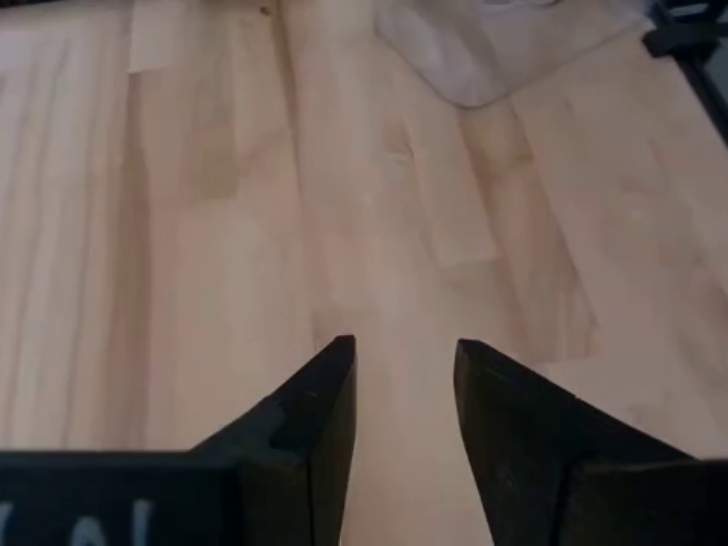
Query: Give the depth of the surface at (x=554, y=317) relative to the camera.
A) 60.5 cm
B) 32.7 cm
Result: B
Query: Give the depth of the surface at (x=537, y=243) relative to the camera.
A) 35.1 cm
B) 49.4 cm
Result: A
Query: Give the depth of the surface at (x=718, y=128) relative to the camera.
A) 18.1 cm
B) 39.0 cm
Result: B
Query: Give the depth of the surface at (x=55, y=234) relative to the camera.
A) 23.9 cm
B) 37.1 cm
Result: B
